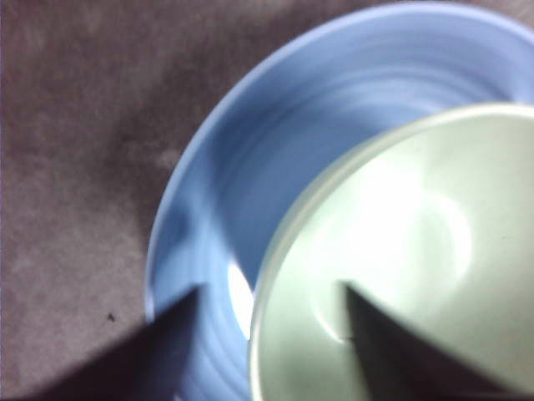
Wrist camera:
For alignment with the bowl at 400,251, the direction of travel is right.
